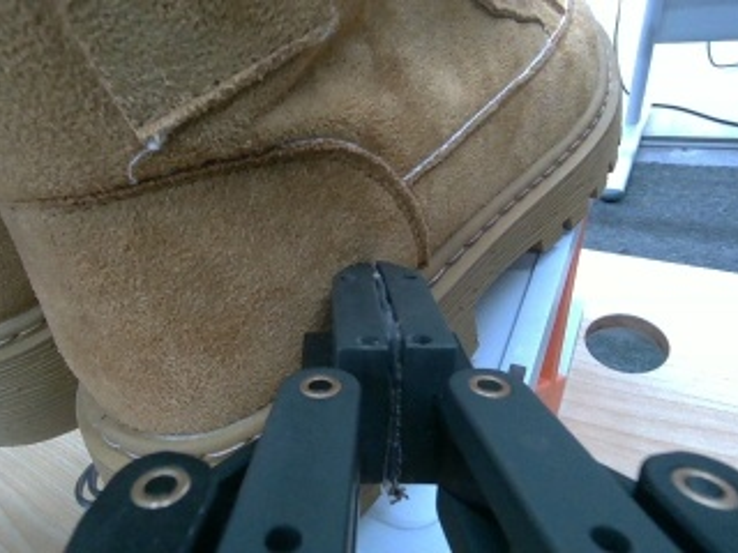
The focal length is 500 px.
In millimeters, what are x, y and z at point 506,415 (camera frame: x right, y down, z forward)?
(17, 18, 65)

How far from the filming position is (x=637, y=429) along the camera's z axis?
0.31 metres

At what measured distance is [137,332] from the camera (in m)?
0.11

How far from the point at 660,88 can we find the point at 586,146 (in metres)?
1.83

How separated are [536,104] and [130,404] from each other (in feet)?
0.49

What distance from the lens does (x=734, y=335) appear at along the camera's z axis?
0.34 meters

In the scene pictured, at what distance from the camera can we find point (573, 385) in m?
0.33

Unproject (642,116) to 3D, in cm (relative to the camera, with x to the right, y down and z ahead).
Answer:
(80.8, -47.7, 154.5)

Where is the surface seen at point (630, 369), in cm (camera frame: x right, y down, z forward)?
(16.8, 6.0, 33.6)

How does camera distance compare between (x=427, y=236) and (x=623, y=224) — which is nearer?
(x=427, y=236)

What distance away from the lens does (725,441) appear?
29.4 centimetres

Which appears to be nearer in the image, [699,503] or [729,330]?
[699,503]

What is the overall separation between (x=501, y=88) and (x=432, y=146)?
35 millimetres

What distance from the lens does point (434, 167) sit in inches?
5.41

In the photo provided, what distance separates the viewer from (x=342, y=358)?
0.08 meters

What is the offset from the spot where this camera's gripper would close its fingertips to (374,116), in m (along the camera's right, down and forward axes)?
(0.001, -0.046, 0.011)

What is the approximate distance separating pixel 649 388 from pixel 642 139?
1439 mm

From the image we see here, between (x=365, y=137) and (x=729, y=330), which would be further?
(x=729, y=330)

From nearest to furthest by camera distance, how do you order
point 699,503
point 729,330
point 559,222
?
point 699,503
point 559,222
point 729,330

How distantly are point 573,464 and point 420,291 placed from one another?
0.04 meters

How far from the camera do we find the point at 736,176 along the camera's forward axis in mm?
1350

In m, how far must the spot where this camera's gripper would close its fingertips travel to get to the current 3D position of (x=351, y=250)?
0.01

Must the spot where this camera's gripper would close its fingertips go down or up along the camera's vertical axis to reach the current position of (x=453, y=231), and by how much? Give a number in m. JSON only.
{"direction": "up", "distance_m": 0.019}

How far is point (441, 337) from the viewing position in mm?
80

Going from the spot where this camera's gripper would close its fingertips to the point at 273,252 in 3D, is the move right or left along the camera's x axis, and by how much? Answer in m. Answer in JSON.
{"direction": "left", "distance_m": 0.023}

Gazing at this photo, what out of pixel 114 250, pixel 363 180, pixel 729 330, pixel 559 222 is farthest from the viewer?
pixel 729 330

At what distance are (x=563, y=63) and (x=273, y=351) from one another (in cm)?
13.5
